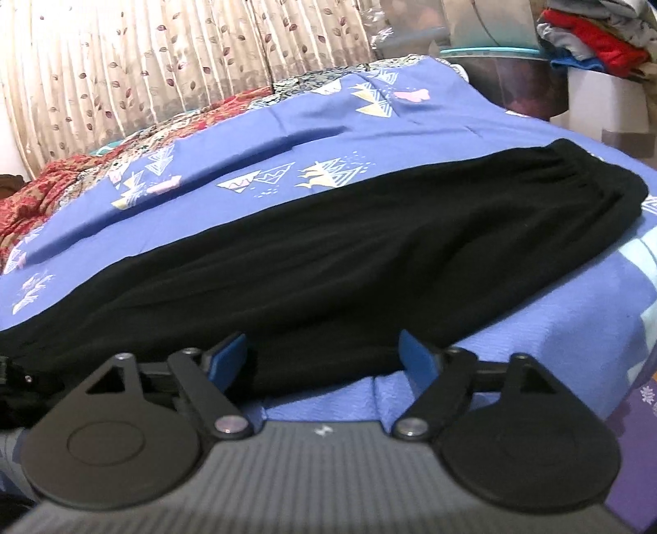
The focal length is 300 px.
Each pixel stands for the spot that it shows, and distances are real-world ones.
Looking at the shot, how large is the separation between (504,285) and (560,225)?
0.070 metres

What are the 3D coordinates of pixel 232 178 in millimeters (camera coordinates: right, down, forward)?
(-156, -146, 506)

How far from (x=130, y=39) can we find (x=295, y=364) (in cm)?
158.5

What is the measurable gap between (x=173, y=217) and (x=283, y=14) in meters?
1.194

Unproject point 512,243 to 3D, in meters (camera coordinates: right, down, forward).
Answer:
(0.110, -0.010, 0.152)

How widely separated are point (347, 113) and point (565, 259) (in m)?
0.543

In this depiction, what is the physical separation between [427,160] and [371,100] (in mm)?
358

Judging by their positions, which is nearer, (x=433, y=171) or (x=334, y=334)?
(x=334, y=334)

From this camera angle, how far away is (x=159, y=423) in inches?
2.00

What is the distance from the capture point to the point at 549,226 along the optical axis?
0.154 meters

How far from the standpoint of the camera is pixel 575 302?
123mm

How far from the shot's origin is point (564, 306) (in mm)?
125

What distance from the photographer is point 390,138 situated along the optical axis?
0.426 m

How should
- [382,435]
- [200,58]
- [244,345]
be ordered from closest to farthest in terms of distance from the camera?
[382,435] < [244,345] < [200,58]

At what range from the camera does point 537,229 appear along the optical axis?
153 mm

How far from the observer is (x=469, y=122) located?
1.281ft

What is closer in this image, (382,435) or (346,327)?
(382,435)

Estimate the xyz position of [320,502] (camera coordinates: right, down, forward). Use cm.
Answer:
(0.0, 3.9, 3.7)

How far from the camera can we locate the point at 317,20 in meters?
1.061

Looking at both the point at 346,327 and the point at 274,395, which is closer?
the point at 274,395

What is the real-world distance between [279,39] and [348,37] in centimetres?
31.7

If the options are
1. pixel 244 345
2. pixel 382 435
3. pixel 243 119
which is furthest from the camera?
pixel 243 119

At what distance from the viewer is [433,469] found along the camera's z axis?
43 mm
